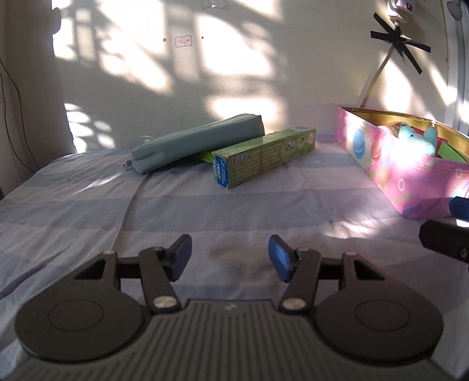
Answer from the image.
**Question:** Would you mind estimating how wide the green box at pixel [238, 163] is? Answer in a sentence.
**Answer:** Width-wise, the green box at pixel [238, 163] comes in at 4.6 cm.

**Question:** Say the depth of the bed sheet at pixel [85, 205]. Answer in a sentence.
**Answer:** The bed sheet at pixel [85, 205] sits 25.2 cm from the camera.

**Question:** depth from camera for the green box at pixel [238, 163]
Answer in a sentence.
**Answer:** From where the picture was taken, the green box at pixel [238, 163] is about 25.4 cm away.

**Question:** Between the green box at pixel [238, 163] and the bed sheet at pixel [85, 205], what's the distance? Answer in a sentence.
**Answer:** The Euclidean distance from the green box at pixel [238, 163] to the bed sheet at pixel [85, 205] measures 21.3 cm.

